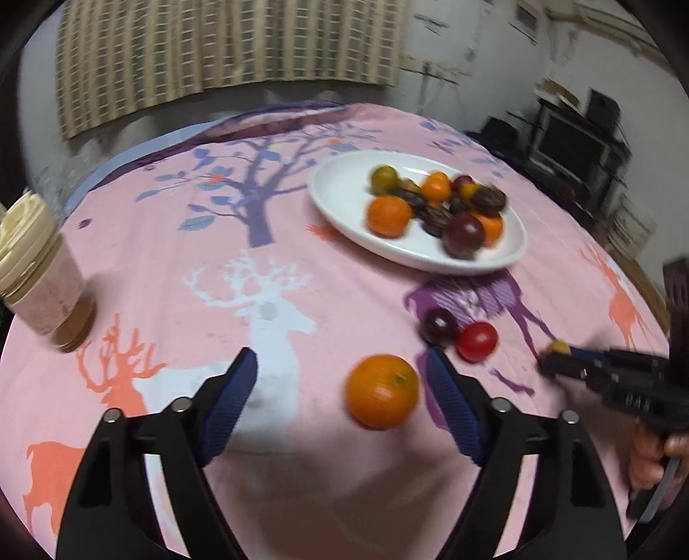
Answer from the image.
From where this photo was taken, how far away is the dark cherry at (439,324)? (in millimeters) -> about 164 mm
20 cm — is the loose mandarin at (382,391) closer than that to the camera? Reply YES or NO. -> YES
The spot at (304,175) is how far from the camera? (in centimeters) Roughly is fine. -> about 34 cm
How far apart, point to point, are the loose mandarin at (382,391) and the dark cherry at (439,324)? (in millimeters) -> about 66 mm
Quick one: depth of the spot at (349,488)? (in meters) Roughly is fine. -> about 0.11 m
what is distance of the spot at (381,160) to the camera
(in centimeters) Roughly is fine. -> about 35 cm
